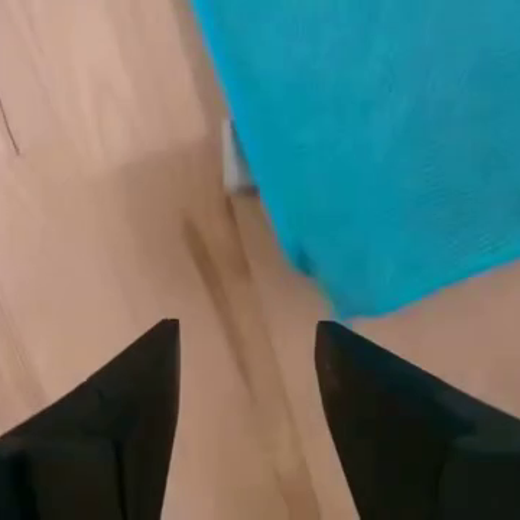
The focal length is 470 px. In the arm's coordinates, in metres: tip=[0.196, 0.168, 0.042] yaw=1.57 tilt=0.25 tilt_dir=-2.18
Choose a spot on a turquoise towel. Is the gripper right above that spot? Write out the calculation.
Turquoise towel: pixel (455, 124)
Spot straight below the gripper: (279, 275)
Error right in the image ≈ 0.052 m
Error up in the image ≈ 0.052 m
Image right, in the arm's axes = (cos(yaw), sin(yaw)) = (cos(1.57), sin(1.57)) = (0.001, 1.000)
Image up, in the arm's axes = (-sin(yaw), cos(yaw)) = (-1.000, 0.001)
Move = error right × image right + error up × image up = 0.052 × (0.001, 1.000) + 0.052 × (-1.000, 0.001) = (-0.052, 0.052) m
New position = tip + move = (0.196, 0.168) + (-0.052, 0.052) = (0.144, 0.220) m
Distance to move = √((-0.052)² + 0.052²) = 0.074 m
Lined up (within 0.02 m)? 0.074 ≥ 0.02, so no
